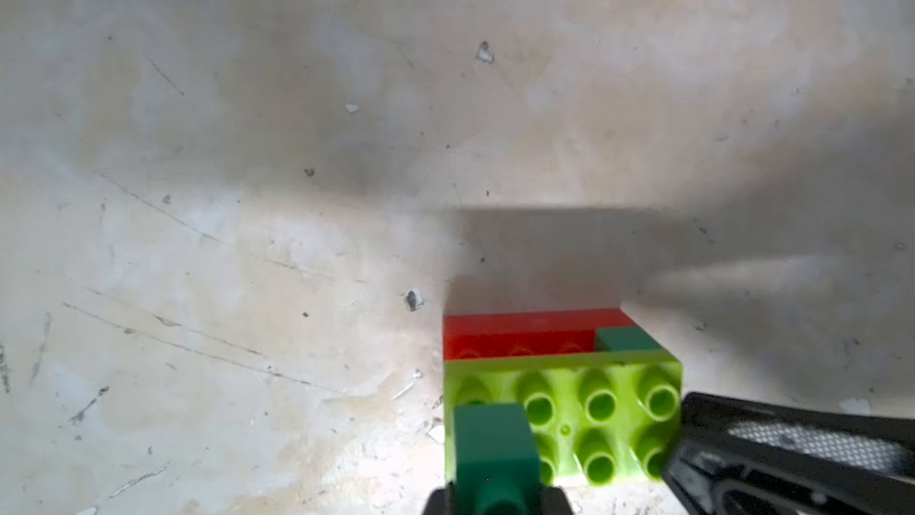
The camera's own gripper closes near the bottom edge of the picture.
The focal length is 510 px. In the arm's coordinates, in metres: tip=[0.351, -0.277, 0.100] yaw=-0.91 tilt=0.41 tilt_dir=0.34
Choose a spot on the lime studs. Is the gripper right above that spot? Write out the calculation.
Lime studs: pixel (597, 412)
Spot straight below the gripper: (472, 355)
Error right in the picture ≈ 0.029 m
Error up in the picture ≈ 0.001 m
Picture right, in the arm's axes = (cos(yaw), sin(yaw)) = (cos(-0.91), sin(-0.91)) = (0.614, -0.790)
Picture up, in the arm's axes = (-sin(yaw), cos(yaw)) = (0.790, 0.614)
Move = error right × picture right + error up × picture up = 0.029 × (0.614, -0.790) + 0.001 × (0.790, 0.614) = (0.019, -0.022) m
Goal = tip + move = (0.351, -0.277) + (0.019, -0.022) = (0.370, -0.299) m
Distance to move = √(0.019² + (-0.022)²) = 0.029 m
Lined up (within 0.02 m)? 0.029 ≥ 0.02, so no
